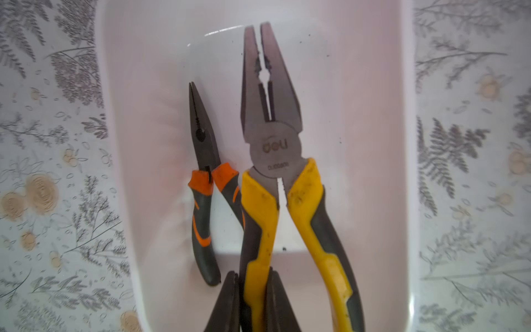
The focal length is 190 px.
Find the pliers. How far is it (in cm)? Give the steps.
Position in the image: (213, 172)
Opposite edges: (188, 184), (237, 181)
Size in pixels = √((237 - 188)² + (184 - 181)²) = 49 px
Real size ≈ 4.1 cm
Depth = focal length × real size / size in pixels = 190 × 4.1 / 49 = 15.9 cm
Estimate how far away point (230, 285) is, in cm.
7.0
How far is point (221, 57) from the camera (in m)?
0.150
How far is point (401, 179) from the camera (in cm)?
14.5
